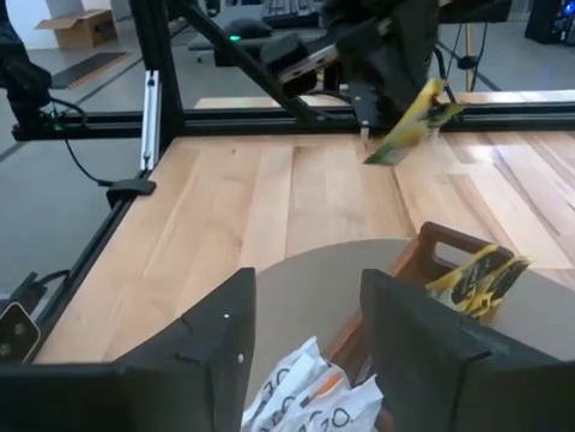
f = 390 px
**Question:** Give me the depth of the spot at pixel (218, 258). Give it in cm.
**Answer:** Approximately 39.3 cm.

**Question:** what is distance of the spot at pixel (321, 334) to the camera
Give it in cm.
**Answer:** 31.3 cm from the camera.

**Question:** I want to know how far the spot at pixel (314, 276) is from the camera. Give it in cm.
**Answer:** The depth is 36.7 cm.

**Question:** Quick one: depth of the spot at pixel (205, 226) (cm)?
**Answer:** Close to 43.8 cm.

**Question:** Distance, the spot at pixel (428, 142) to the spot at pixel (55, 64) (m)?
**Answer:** Roughly 4.863 m.

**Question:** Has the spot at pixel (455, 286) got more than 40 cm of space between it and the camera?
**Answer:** No

